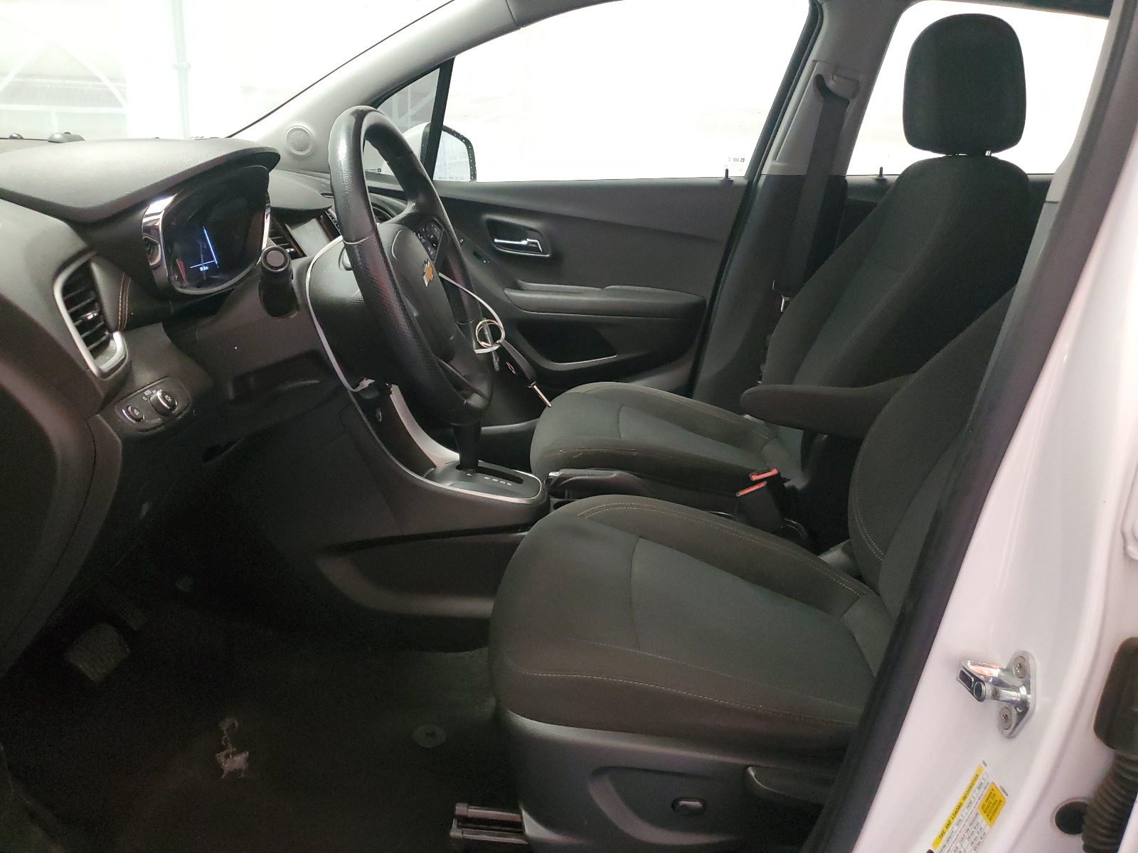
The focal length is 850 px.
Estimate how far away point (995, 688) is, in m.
0.543
